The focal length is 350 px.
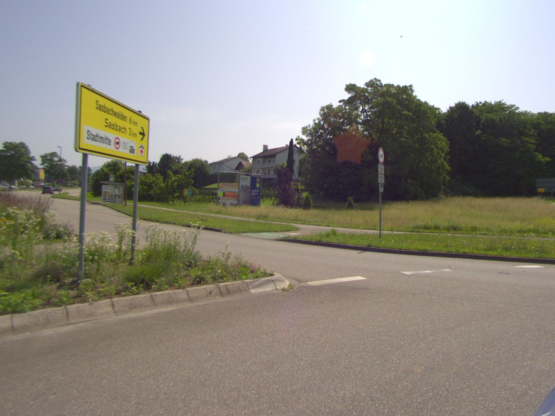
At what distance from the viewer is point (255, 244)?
1155 centimetres

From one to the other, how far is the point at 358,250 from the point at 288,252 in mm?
2435

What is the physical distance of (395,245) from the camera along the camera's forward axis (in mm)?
11032

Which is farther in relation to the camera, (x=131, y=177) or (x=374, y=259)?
(x=131, y=177)

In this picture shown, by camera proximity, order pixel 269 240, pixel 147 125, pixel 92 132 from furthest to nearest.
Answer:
pixel 269 240 > pixel 147 125 > pixel 92 132

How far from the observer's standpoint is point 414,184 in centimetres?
5325

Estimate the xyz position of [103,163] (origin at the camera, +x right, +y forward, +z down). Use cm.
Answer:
(-3462, 7130, -850)

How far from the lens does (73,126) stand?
5.32 m

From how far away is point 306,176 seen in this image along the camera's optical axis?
61879 mm

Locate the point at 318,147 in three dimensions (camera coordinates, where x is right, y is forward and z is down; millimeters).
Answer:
(6764, 56697, -9619)

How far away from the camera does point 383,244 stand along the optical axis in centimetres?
1128

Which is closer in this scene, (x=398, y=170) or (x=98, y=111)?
(x=98, y=111)

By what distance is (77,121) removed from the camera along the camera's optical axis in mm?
5288

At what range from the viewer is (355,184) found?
5398cm

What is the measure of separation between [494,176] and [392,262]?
82.6 meters

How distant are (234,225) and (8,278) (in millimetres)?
11786

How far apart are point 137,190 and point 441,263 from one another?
2085 inches

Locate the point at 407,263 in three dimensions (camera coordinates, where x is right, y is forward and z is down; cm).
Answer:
(327, 857, 135)

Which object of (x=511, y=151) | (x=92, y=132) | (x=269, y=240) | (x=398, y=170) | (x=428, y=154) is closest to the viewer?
(x=92, y=132)

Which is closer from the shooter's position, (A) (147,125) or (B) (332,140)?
(A) (147,125)

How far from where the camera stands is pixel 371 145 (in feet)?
193

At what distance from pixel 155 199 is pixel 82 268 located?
46.4 metres

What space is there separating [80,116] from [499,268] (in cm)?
928
